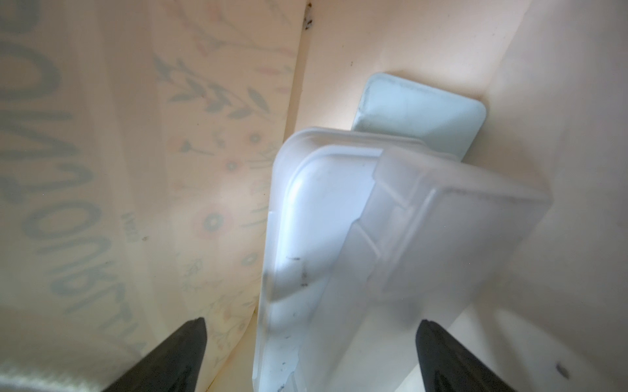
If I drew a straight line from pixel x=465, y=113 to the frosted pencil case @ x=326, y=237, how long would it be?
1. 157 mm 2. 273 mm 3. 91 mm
3

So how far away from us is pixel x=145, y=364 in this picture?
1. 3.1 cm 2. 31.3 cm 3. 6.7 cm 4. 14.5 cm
3

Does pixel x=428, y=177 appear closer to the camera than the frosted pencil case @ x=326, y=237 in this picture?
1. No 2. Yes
2

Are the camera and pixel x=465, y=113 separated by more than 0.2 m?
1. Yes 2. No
2

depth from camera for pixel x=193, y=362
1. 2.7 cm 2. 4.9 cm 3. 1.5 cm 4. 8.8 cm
4

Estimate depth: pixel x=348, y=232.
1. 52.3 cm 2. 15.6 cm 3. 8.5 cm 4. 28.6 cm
3

